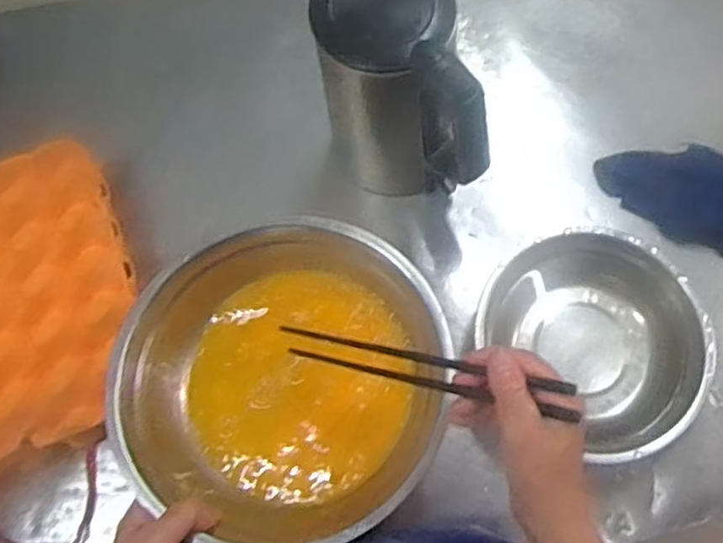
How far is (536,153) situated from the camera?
2.590 feet

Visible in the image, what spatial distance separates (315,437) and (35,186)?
0.40 metres

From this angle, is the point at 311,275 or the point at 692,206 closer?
the point at 311,275

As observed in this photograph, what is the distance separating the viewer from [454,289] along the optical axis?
2.481 ft

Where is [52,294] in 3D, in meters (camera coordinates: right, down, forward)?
(-0.302, 0.020, 0.712)

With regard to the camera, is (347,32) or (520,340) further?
(520,340)

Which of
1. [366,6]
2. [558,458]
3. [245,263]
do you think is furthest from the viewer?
[245,263]

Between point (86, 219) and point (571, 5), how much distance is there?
0.65m

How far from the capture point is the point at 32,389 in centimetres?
69.0

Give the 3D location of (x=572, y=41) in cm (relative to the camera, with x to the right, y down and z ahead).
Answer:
(27.7, -30.0, 82.9)

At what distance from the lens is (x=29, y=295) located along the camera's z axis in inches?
28.02

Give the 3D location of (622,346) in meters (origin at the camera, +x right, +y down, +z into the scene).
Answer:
(0.281, 0.080, 0.693)

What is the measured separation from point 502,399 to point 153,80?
63.7 cm

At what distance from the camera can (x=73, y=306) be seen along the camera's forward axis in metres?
0.70

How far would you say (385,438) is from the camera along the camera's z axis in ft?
1.99

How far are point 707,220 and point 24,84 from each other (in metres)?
0.82

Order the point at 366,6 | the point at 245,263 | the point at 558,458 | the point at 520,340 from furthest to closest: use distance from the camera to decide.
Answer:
1. the point at 520,340
2. the point at 245,263
3. the point at 366,6
4. the point at 558,458

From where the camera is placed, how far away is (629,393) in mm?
674

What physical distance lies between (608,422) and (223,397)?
1.243 ft

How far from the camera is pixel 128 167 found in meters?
0.85

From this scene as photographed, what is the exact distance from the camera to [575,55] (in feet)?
2.69

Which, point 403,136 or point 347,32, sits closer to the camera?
point 347,32

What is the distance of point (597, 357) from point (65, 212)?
0.58 m
